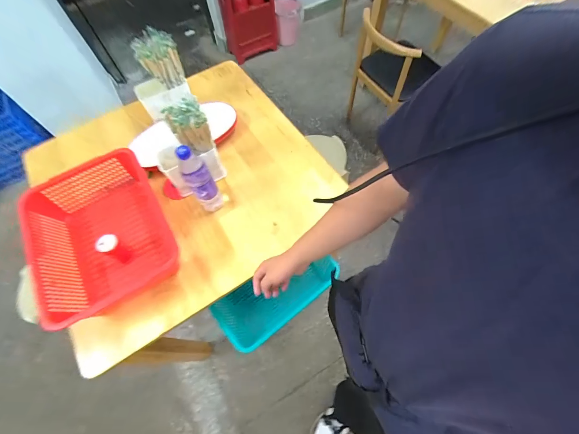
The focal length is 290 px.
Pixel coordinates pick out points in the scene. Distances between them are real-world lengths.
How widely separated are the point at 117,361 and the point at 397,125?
0.731 meters

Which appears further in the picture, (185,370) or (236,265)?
(185,370)

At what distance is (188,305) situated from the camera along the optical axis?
67.5 cm

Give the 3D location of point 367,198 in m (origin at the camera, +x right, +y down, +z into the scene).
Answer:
(0.128, -0.030, 0.471)

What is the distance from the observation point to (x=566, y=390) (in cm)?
19.4

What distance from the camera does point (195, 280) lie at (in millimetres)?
714

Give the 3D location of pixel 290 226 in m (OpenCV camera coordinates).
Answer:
(0.003, 0.026, 0.765)

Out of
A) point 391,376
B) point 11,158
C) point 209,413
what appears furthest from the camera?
point 11,158

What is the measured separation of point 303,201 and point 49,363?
1486 millimetres

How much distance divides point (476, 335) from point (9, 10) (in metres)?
2.199

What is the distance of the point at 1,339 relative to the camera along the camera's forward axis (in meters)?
1.500

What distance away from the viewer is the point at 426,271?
288 mm

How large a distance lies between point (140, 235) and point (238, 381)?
33.01 inches

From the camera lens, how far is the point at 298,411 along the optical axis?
1215 mm

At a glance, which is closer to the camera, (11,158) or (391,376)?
(391,376)

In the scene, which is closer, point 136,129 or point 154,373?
point 136,129

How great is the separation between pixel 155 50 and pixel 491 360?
92.3 centimetres

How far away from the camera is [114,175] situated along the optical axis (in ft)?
2.646

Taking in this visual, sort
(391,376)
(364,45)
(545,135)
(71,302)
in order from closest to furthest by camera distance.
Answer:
(545,135) → (391,376) → (71,302) → (364,45)

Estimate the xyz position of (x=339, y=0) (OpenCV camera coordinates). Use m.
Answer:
(0.416, -1.794, 2.362)

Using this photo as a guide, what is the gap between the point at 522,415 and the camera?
22.8 cm

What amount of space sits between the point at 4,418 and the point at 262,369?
108.1cm

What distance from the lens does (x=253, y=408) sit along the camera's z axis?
3.955 ft
